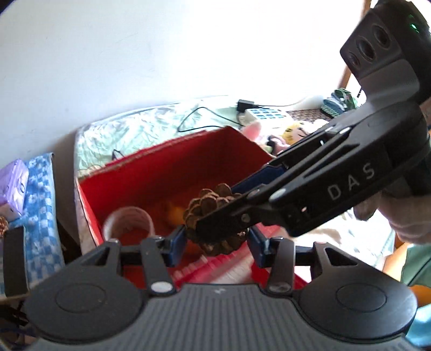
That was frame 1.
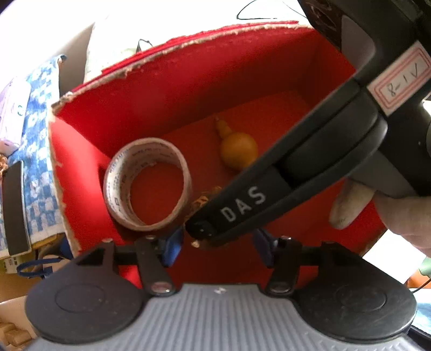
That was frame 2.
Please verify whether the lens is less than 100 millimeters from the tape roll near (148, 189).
no
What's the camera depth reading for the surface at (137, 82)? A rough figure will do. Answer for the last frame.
It's about 134 millimeters away.
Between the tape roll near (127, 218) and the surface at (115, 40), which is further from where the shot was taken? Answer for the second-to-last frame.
The surface at (115, 40) lies farther out.
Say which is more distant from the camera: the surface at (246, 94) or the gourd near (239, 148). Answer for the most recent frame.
That's the surface at (246, 94).
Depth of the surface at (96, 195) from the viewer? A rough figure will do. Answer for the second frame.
Roughly 145 millimeters from the viewpoint.
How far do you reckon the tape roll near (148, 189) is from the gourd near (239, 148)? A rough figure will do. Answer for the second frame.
That's roughly 112 millimeters.
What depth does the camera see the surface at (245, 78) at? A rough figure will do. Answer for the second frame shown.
The surface at (245, 78) sits about 196 millimeters away.
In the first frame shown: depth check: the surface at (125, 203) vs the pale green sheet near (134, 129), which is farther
The pale green sheet near (134, 129), it's more distant.
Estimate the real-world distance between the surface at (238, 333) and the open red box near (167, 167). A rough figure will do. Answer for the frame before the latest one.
I'd say 319 millimeters.
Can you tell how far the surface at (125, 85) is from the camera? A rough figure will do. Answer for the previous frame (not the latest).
It's 550 millimeters away.
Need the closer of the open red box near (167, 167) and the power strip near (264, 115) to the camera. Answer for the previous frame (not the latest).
The open red box is closer to the camera.
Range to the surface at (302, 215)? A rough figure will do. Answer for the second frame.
That's 226 millimeters.
